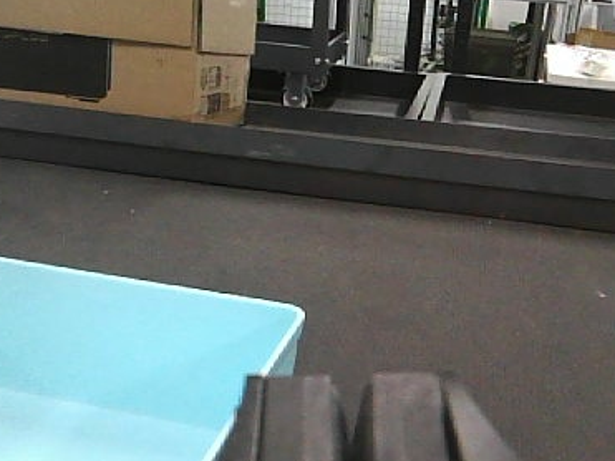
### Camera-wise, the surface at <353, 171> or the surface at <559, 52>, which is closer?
the surface at <353, 171>

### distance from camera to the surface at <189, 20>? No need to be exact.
about 38 inches

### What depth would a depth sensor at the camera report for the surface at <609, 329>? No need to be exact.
about 28 inches

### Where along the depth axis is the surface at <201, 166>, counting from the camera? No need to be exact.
about 40 inches

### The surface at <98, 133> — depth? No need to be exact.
about 40 inches

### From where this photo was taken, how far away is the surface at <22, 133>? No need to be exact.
about 41 inches

